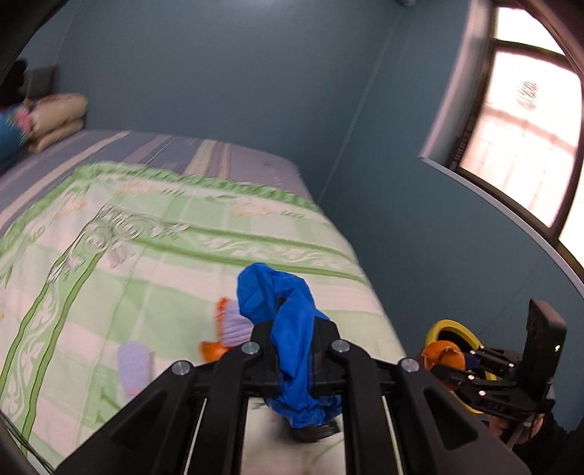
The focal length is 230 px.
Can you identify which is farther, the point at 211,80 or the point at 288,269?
the point at 211,80

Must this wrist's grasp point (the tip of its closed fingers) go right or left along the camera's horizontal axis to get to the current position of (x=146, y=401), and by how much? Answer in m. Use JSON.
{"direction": "left", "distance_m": 0.046}

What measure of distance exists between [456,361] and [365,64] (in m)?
1.785

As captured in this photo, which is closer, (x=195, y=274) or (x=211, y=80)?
(x=195, y=274)

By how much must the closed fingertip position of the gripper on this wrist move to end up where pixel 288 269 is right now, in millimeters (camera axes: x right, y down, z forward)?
(-8, 8, 329)

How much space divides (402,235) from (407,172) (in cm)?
30.4

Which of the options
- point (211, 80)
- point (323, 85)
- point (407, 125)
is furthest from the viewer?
point (323, 85)

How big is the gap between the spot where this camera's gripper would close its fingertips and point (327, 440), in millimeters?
229

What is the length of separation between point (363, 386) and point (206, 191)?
0.657 metres

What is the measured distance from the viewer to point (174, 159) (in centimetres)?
89.5

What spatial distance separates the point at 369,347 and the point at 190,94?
5.449ft

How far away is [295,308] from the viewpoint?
93 millimetres

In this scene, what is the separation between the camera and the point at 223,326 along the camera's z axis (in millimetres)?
255

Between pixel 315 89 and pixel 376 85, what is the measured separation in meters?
0.441

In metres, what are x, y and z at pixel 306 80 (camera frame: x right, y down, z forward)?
(0.094, -1.142, 1.210)

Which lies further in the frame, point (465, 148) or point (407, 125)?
point (407, 125)

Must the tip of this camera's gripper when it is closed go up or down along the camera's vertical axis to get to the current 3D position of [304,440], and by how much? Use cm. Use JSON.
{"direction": "down", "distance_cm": 20.5}

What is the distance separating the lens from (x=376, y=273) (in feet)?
3.374

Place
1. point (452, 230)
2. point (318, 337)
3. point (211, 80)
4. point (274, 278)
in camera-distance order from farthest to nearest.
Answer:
point (211, 80), point (452, 230), point (274, 278), point (318, 337)

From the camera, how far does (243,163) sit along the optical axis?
1.092 metres

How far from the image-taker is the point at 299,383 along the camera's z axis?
7.4cm

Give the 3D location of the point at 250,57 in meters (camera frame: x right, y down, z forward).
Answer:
(-0.276, -1.252, 1.056)

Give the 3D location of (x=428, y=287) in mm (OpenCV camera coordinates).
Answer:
(511, 146, 722)

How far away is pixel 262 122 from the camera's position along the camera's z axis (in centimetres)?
136.3

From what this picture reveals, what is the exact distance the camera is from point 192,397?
0.060 metres

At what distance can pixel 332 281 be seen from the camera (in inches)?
18.29

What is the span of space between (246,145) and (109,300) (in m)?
1.432
